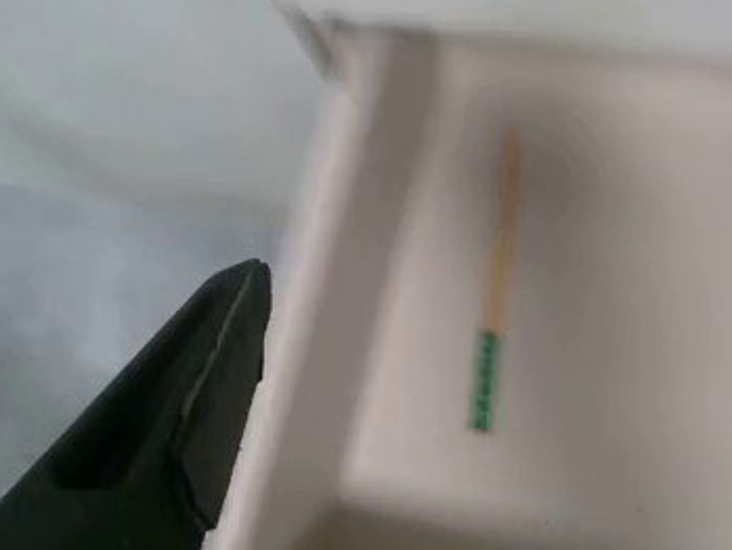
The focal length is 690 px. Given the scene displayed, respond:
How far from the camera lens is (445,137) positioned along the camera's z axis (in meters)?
0.56

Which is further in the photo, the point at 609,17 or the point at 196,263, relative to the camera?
the point at 196,263

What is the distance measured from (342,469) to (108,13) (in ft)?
1.12

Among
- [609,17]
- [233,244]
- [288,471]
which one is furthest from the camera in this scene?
[233,244]

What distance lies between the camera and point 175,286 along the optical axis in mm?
1081

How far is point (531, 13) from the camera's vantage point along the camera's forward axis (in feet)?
1.06

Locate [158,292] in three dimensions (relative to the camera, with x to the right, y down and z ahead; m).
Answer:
(-0.310, 0.029, 1.093)

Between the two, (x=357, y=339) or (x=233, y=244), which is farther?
(x=233, y=244)

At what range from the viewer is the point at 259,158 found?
24.96 inches

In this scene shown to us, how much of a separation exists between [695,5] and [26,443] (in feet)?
3.63

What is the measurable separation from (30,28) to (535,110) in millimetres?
366

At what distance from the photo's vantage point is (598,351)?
0.51 m

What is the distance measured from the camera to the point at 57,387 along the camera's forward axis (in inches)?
43.68

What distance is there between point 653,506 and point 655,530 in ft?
0.05

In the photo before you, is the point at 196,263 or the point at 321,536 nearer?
the point at 321,536

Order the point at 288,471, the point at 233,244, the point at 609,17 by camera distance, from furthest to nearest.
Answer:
the point at 233,244 > the point at 288,471 > the point at 609,17

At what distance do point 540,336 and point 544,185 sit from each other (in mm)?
123

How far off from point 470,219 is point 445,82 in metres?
0.11

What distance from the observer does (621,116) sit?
51.6cm

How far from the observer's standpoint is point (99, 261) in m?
1.14

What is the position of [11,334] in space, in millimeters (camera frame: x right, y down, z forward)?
(-548, 96, 1158)

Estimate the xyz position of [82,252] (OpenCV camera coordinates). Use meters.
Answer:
(-0.439, -0.033, 1.154)

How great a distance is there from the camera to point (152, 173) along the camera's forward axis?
77.0 centimetres
